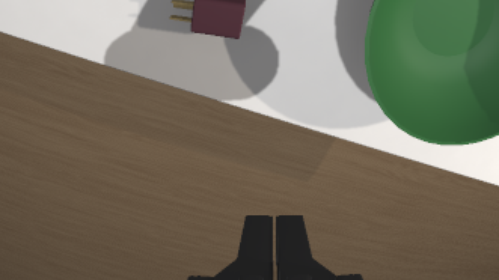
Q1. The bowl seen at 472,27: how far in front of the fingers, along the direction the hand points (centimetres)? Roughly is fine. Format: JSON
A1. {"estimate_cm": 21}

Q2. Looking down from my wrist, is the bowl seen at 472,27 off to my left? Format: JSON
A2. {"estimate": false}

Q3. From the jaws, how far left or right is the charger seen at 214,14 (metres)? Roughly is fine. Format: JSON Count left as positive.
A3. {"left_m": 0.04}

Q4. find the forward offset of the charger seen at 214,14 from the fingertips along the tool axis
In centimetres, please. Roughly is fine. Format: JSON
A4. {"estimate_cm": 18}

